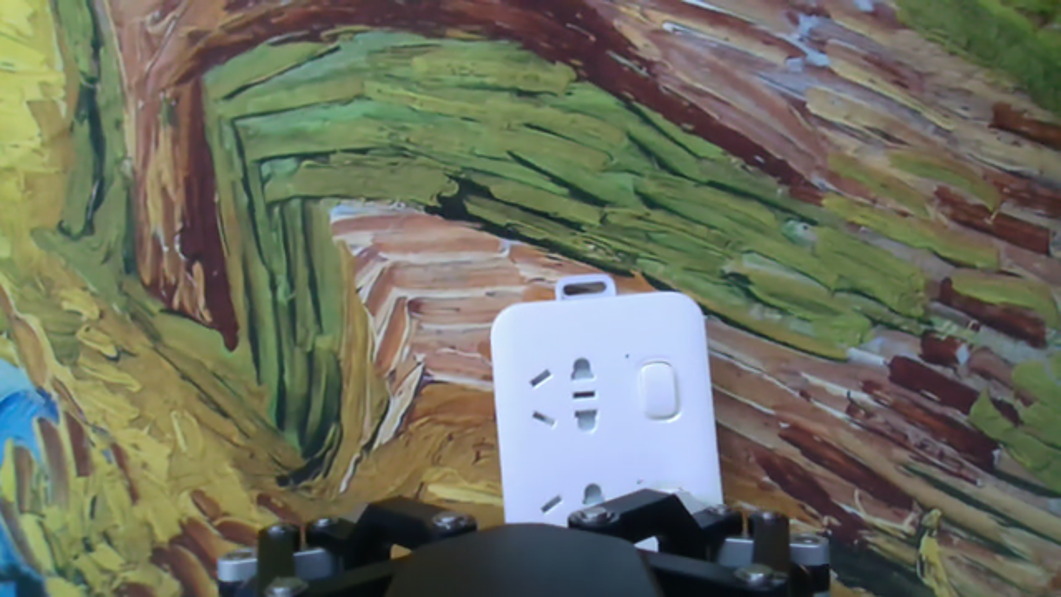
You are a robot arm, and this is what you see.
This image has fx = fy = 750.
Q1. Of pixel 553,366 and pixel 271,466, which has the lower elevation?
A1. Pixel 271,466

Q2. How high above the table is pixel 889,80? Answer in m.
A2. 0.000 m

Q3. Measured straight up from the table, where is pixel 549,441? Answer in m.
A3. 0.031 m

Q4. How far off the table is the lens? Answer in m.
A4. 0.274 m

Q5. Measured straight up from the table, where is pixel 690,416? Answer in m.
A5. 0.030 m

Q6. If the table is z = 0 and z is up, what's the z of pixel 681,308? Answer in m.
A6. 0.029 m

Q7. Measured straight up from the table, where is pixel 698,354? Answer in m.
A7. 0.029 m

